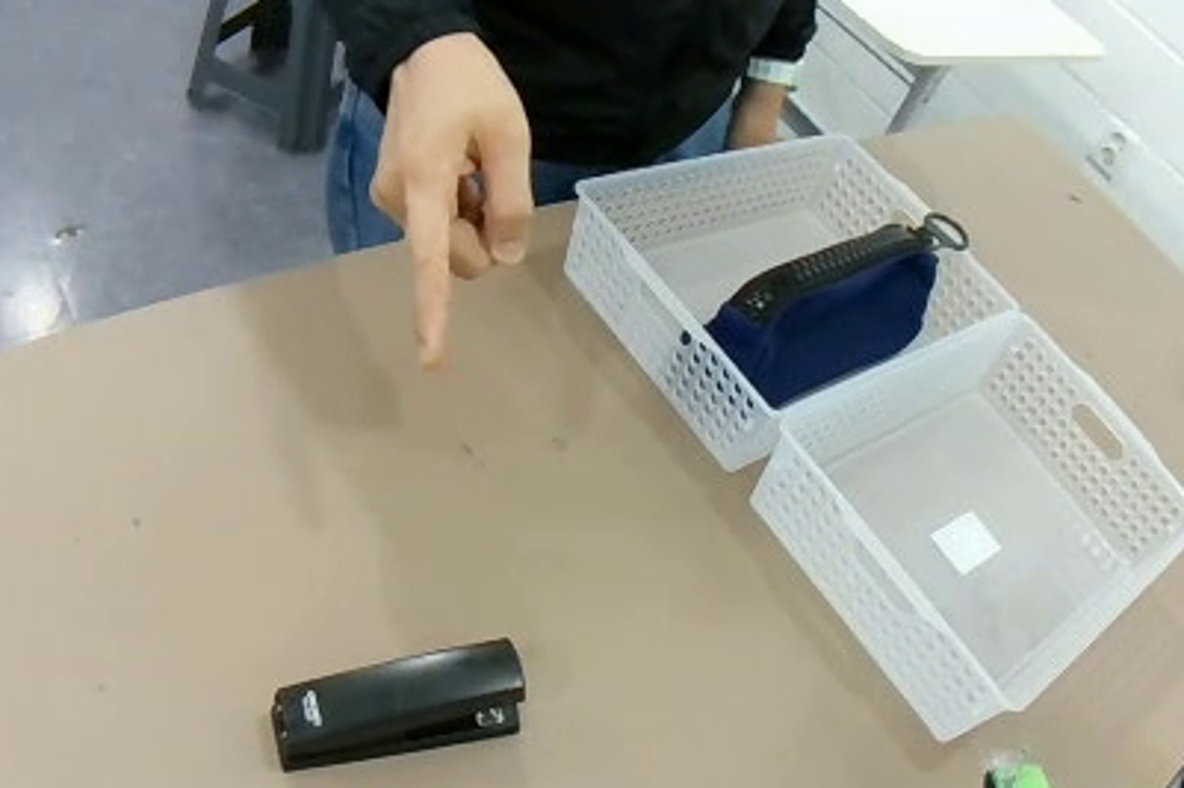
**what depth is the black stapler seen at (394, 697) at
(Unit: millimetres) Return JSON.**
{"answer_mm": 465}

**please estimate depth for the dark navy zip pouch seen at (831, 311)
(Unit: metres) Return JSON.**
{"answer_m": 0.70}

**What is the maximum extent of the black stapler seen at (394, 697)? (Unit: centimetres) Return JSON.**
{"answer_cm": 12}

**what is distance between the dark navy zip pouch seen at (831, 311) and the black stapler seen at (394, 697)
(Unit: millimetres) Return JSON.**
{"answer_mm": 399}

